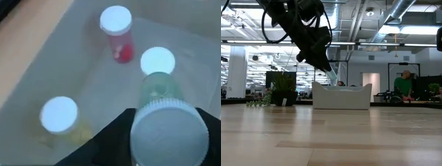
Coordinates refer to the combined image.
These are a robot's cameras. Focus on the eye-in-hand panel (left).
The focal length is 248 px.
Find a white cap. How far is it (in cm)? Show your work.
Position in the image: (157, 62)
Edge pixels: (140, 61), (174, 59)
Apparent size = √((174 − 140)² + (61 − 59)²) = 34 px
Physical size ≈ 2.6 cm
Distance = focal length × physical size / apparent size = 248 × 2.6 / 34 = 19.0 cm
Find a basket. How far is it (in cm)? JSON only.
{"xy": [42, 68], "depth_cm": 18.8}
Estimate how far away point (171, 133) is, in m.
0.082
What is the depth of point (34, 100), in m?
0.188
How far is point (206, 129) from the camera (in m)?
0.082
